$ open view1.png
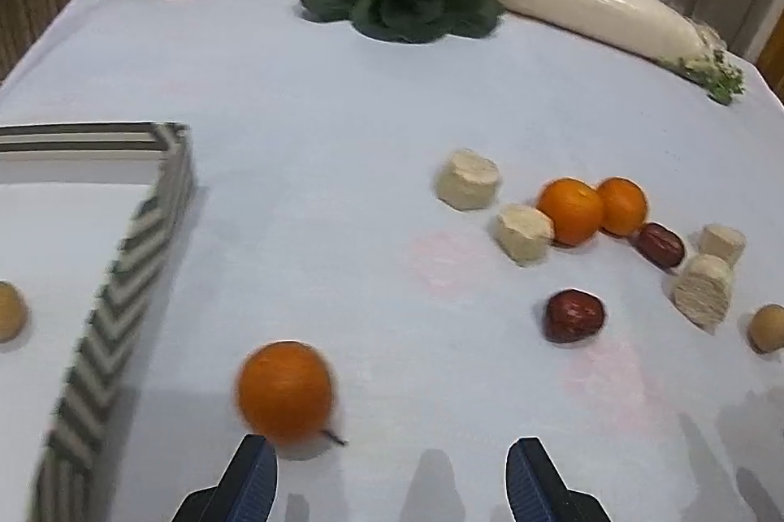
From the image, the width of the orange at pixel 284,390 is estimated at three centimetres.
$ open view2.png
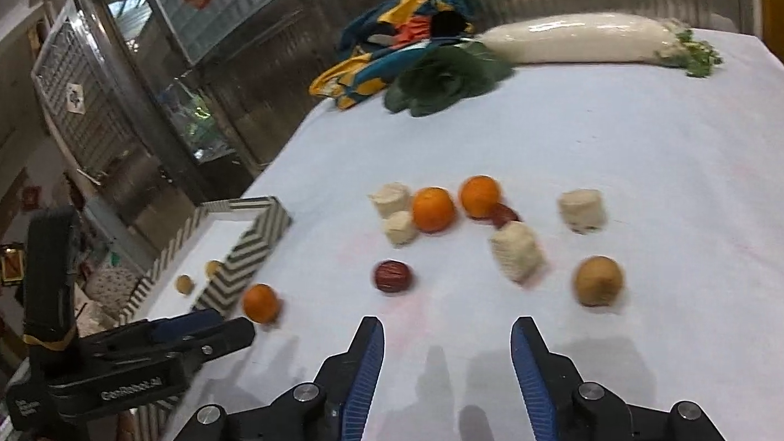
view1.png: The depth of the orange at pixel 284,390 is fourteen centimetres.
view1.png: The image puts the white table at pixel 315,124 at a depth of twenty-six centimetres.
